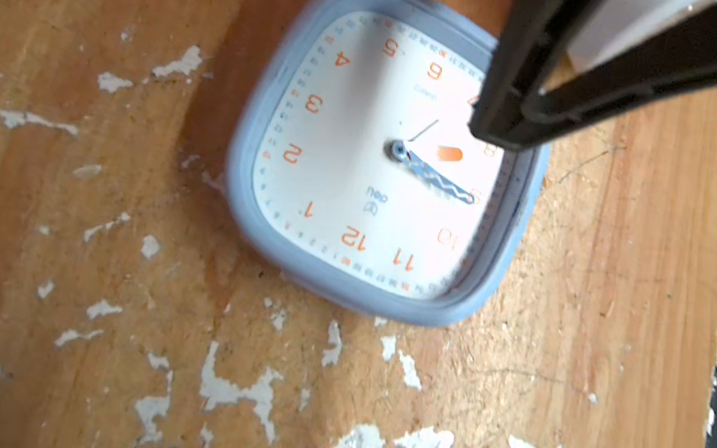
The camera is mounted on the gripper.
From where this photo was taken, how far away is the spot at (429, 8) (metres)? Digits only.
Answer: 0.168
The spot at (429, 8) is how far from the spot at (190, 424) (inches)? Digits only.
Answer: 5.8
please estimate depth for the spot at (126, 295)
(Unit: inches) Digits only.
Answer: 7.0
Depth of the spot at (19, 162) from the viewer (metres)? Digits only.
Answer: 0.176
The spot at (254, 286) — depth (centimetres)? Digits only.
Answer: 18.6
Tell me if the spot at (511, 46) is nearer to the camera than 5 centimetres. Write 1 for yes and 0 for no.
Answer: 0
